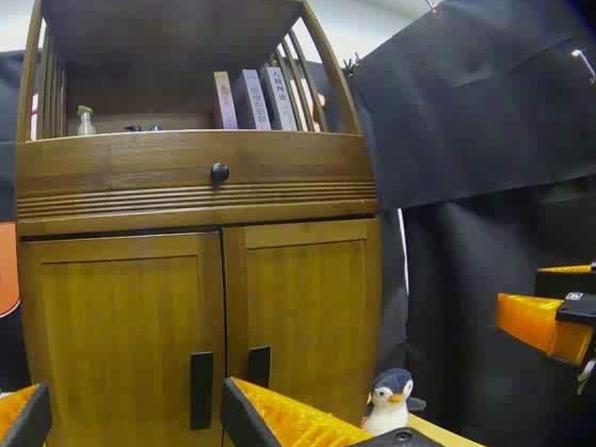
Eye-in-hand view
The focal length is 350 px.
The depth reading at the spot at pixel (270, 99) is 73.0 cm.
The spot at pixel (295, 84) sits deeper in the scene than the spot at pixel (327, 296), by 20.3 cm.
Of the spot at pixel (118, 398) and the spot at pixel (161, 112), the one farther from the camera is the spot at pixel (161, 112).
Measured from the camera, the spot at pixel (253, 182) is 45.6 cm away.
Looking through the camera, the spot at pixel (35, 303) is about 30.2 cm away.
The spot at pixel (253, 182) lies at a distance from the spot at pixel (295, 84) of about 37.6 cm.
